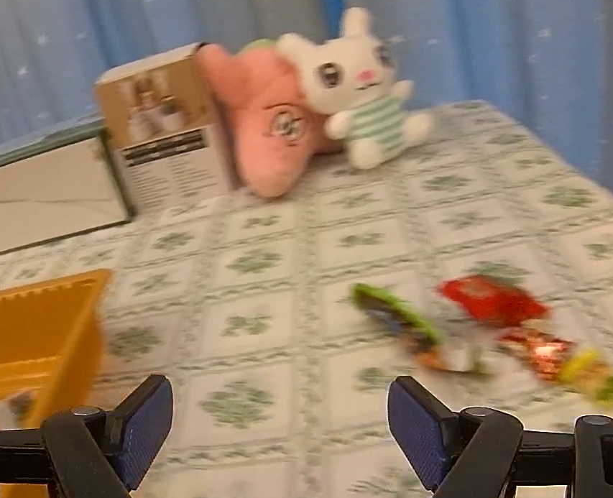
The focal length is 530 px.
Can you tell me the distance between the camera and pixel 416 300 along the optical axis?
401 mm

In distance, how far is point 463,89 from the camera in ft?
2.63

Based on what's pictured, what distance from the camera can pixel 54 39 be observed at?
900mm

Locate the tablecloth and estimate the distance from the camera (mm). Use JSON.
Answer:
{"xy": [354, 221], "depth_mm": 525}

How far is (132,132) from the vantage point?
632mm

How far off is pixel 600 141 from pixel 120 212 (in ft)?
2.55

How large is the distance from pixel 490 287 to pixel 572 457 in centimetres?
26.9

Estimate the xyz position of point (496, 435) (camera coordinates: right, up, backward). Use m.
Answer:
(0.033, -0.031, -0.084)

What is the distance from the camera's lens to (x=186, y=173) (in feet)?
2.17

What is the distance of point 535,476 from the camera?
0.269 feet

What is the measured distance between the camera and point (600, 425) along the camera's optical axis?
0.08 metres

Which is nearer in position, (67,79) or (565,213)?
(565,213)

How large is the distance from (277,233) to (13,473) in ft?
1.52

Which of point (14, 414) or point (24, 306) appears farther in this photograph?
point (24, 306)

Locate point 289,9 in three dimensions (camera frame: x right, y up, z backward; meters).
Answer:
(-0.022, 0.356, -0.746)

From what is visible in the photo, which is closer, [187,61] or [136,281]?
[136,281]

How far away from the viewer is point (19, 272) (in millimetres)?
613

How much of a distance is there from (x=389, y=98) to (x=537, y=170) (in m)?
0.19
